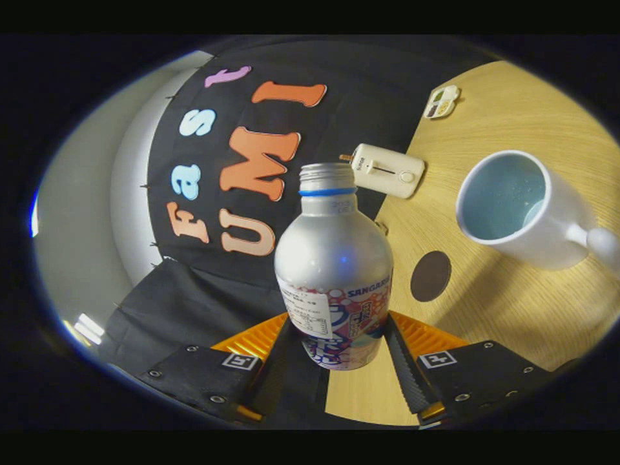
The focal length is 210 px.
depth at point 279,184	35.5 inches
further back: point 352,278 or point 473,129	point 473,129
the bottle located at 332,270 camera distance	3.5 inches
